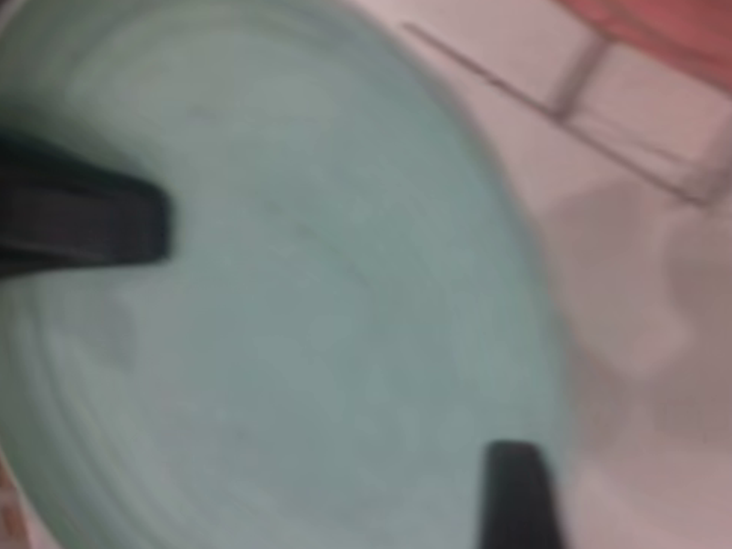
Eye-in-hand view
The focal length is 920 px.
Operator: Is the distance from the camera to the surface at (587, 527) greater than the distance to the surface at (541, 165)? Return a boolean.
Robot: false
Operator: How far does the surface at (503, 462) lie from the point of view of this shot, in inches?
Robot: 4.6 inches
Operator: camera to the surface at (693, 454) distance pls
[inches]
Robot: 12.0 inches
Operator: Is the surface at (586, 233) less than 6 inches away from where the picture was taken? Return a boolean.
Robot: false
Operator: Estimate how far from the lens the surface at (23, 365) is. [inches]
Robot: 11.3 inches
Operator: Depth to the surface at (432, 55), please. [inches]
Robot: 18.2 inches
